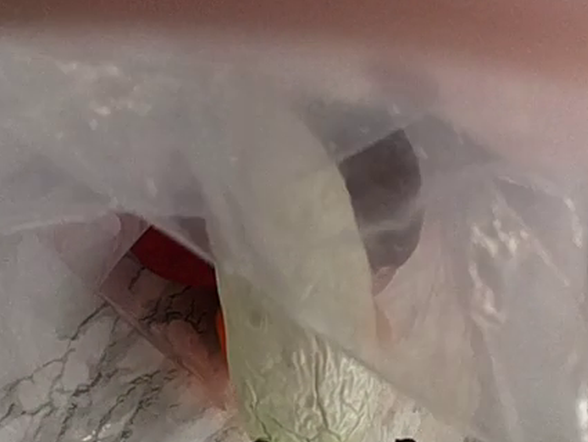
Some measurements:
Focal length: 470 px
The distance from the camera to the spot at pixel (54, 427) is 15.0 cm.
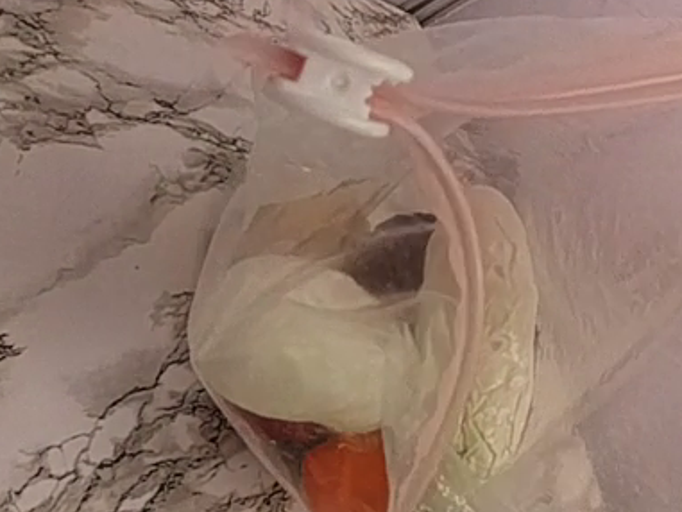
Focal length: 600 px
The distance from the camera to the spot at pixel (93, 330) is 26.2 cm.
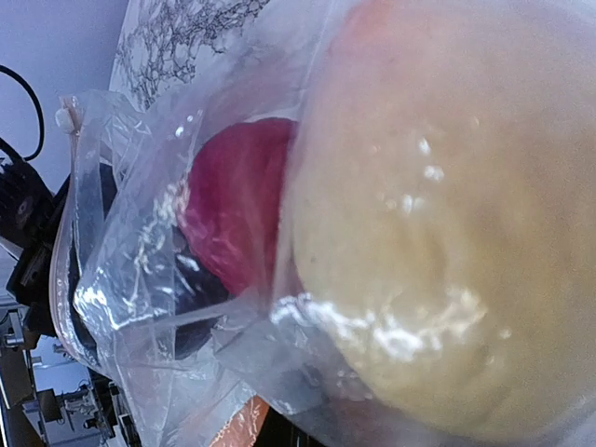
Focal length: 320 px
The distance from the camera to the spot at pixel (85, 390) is 259.5 cm.
